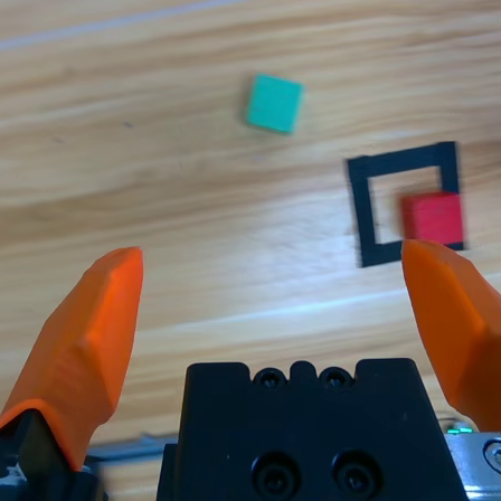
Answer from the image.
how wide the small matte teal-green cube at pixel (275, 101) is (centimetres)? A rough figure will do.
roughly 4 cm
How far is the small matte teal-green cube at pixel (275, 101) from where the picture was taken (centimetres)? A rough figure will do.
roughly 35 cm
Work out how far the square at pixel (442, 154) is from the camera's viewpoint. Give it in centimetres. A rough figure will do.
roughly 40 cm
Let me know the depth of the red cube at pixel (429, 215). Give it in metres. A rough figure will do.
roughly 0.37 m
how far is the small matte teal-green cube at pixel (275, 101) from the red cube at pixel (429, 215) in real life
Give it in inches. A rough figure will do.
roughly 6 in
